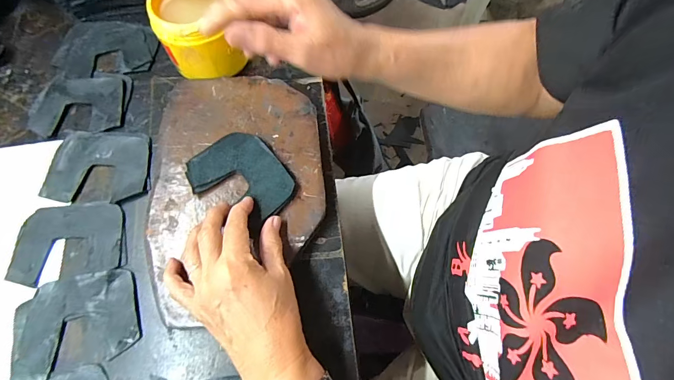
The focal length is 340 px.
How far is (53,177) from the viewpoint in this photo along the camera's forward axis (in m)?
0.371

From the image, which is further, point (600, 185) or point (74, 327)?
point (74, 327)

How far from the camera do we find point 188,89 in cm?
39.9

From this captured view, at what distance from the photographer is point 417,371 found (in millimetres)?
436

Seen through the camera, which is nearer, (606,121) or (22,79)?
(606,121)

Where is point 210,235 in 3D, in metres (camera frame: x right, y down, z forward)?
(-0.106, 0.038, 0.287)

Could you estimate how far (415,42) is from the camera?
0.317 metres

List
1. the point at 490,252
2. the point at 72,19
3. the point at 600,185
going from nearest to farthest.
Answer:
the point at 600,185
the point at 490,252
the point at 72,19

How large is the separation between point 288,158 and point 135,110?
0.205 m

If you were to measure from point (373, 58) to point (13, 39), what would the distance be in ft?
1.620

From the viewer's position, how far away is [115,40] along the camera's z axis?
45.2cm

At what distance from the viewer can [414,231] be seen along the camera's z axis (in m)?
0.435

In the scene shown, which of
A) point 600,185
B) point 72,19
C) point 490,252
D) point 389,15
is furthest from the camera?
point 389,15

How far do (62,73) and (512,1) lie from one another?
1.552 m

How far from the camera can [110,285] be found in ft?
1.068

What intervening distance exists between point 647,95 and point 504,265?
0.398 ft

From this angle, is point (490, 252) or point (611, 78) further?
point (490, 252)

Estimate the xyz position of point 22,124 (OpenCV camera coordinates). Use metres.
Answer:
(-0.369, -0.077, 0.405)

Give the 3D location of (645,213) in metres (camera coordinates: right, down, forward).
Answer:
(0.141, 0.011, 0.158)

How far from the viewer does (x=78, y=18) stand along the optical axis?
46.7cm

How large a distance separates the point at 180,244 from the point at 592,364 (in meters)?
0.317

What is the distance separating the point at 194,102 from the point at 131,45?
0.147 meters

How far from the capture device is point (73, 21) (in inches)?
18.38
